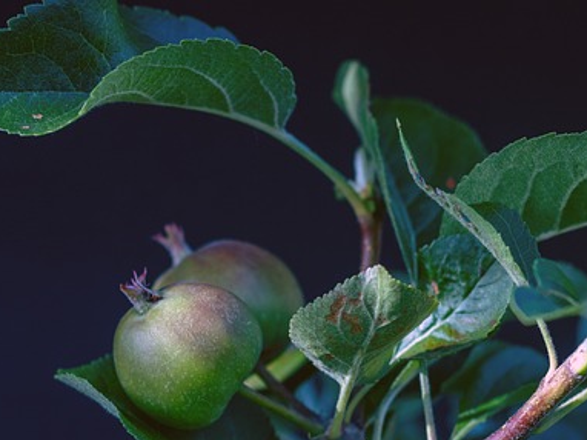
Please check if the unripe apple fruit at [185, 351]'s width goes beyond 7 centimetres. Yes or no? No
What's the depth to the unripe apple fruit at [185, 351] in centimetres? 39.0
